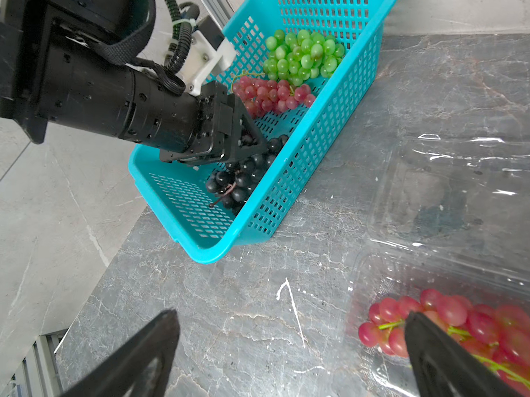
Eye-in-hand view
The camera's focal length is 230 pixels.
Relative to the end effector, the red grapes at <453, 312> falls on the right.
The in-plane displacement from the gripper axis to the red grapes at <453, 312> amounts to 0.112 m right and 0.061 m down.
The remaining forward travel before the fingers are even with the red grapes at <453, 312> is 0.051 m.
